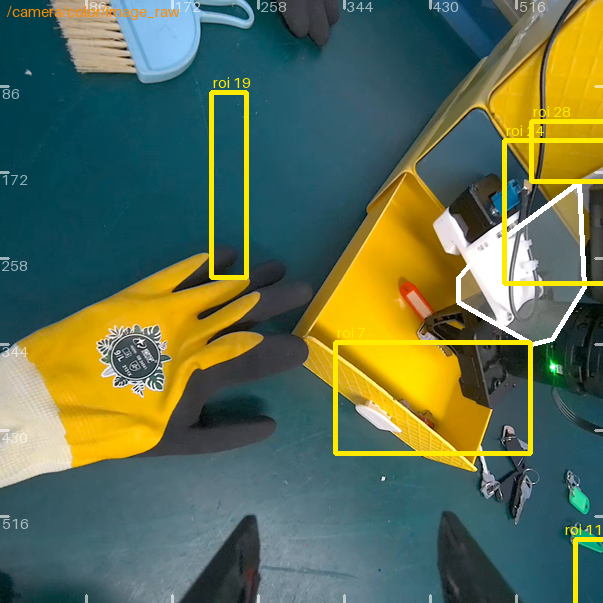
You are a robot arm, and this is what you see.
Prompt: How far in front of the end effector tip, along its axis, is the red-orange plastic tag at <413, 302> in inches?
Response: 9.6

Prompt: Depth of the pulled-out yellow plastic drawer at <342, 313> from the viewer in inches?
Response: 12.2

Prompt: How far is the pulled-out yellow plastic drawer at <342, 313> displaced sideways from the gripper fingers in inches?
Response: 0.2 left

